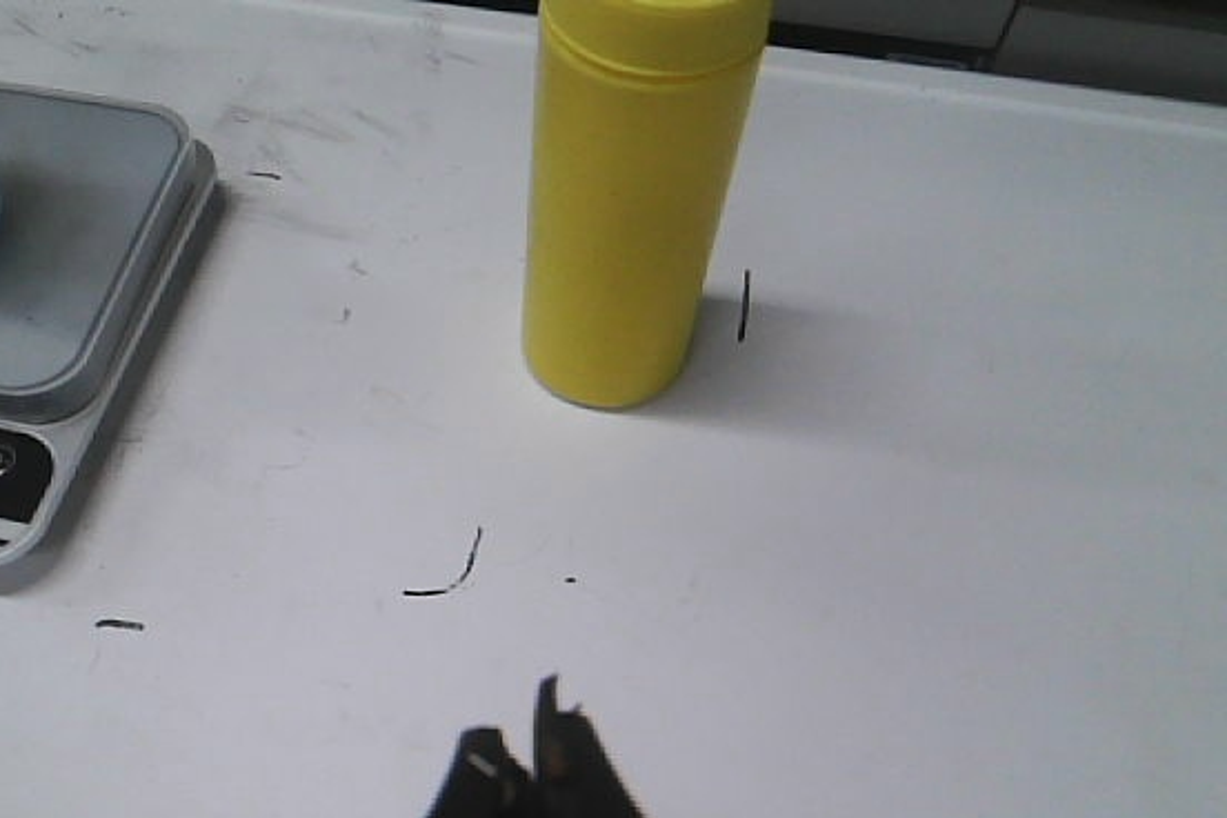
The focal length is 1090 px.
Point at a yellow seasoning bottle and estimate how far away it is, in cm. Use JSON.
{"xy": [641, 78], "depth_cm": 28.8}
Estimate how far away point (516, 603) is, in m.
0.370
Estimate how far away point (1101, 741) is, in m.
0.349
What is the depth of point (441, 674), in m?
0.356
